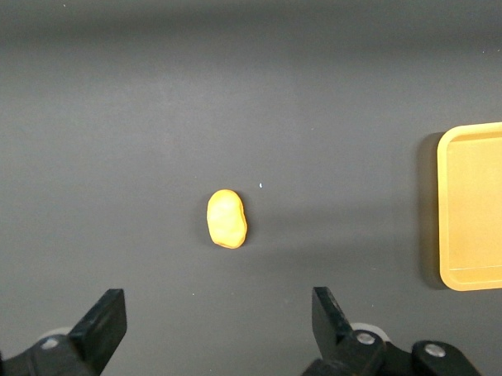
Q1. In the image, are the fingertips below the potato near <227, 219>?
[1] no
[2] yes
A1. [2] yes

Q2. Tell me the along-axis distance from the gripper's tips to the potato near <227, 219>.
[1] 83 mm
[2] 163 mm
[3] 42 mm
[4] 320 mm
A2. [4] 320 mm

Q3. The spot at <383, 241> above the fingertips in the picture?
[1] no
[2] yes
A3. [2] yes

